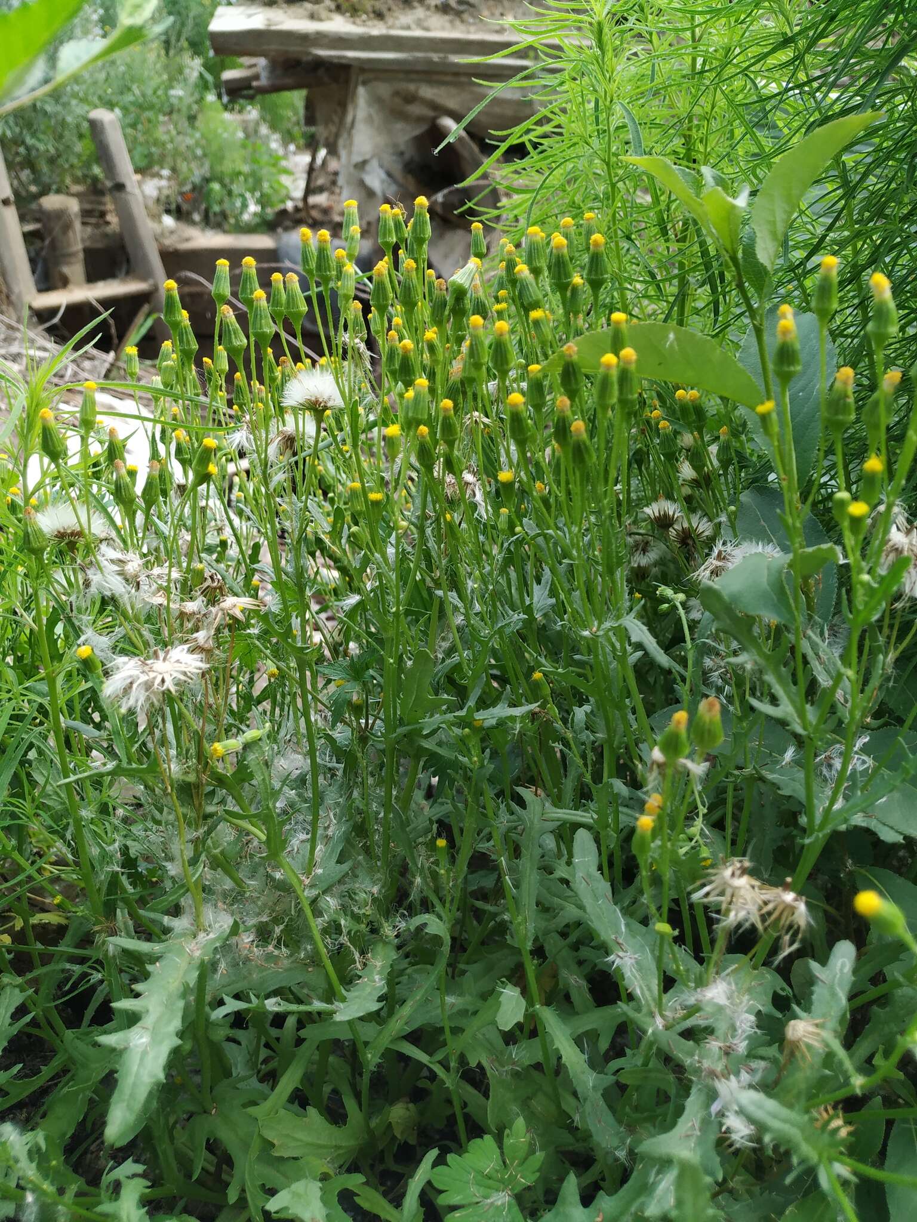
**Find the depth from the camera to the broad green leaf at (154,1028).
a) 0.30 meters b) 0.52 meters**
b)

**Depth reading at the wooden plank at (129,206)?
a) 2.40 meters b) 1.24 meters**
a)

